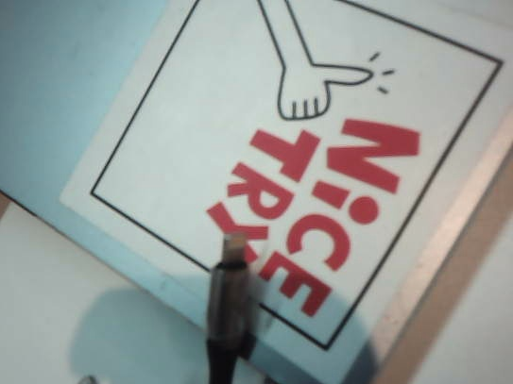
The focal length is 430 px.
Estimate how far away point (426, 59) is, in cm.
10.1
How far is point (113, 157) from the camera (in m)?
0.123
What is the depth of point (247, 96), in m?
0.113
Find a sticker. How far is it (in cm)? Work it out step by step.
Location: (304, 160)
Opposite edges: (140, 61), (415, 211)
Size in pixels = sqrt((415 - 140)**2 + (211 - 61)**2) = 313 px
True size ~ 8.4 cm
Distance from the camera = focal length * true size / size in pixels = 430 * 8.4 / 313 = 11.5 cm
